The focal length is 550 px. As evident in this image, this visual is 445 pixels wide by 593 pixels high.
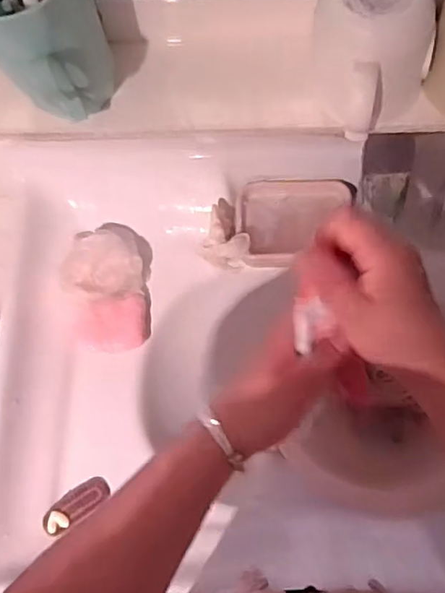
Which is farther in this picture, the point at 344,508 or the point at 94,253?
the point at 94,253

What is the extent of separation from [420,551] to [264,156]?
0.447m

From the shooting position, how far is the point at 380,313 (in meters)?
0.314

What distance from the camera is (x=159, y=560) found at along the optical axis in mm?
334

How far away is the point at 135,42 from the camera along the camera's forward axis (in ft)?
1.575

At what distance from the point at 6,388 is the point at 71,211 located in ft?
0.709

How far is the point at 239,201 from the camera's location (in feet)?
2.122

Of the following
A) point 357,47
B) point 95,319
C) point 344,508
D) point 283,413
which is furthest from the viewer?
point 95,319

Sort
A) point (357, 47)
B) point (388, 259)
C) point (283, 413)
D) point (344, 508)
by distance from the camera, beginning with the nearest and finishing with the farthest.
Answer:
point (388, 259), point (283, 413), point (357, 47), point (344, 508)

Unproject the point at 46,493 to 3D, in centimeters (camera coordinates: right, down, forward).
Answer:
(-18.1, 20.7, 59.4)

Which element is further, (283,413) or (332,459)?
(332,459)

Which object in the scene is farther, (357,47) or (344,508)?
(344,508)

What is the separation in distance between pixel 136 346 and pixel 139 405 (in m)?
0.066

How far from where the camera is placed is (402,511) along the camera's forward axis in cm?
54.3

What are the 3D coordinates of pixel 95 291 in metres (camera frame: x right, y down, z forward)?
(-0.137, -0.004, 0.630)

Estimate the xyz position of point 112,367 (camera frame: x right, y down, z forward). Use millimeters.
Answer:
(-120, 80, 631)

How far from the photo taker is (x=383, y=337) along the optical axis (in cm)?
32.1

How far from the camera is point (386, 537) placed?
1.754ft

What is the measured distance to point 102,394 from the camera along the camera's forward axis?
0.627 m

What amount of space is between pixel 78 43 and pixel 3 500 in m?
0.435

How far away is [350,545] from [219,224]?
0.364 meters

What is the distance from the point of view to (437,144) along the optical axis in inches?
23.56

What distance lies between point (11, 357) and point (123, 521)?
1.132 feet
